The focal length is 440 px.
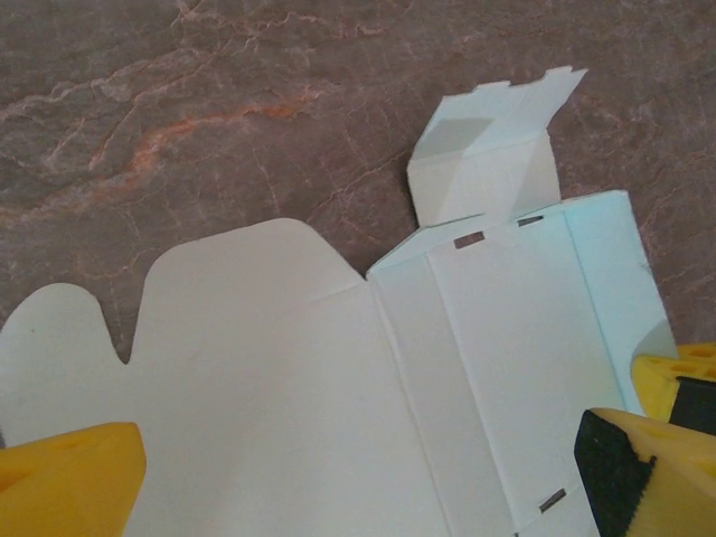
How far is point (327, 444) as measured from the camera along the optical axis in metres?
0.188

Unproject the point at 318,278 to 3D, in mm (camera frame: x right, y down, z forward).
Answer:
(-15, 4, 195)

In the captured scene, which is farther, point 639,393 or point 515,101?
point 639,393

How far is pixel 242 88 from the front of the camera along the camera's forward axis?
7.53 inches

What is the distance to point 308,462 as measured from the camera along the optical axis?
18.4 cm

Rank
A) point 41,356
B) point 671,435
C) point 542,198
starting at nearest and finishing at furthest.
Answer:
1. point 671,435
2. point 41,356
3. point 542,198

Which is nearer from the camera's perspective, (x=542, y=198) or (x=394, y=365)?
(x=394, y=365)

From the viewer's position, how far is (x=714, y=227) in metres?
0.319

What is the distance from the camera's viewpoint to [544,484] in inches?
9.08

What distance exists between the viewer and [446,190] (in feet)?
0.748

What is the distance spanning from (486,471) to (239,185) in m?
0.180

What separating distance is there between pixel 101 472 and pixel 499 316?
19.8cm

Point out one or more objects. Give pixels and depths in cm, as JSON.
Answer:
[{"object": "card", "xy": [281, 369], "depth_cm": 18.4}]

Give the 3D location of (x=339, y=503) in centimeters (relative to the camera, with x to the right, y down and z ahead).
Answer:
(-0.6, 10.0, 18.7)

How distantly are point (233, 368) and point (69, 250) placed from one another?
7.4 cm

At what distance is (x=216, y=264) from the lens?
0.179 metres

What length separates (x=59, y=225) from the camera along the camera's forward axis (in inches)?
6.24

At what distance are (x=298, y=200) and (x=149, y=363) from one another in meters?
0.089
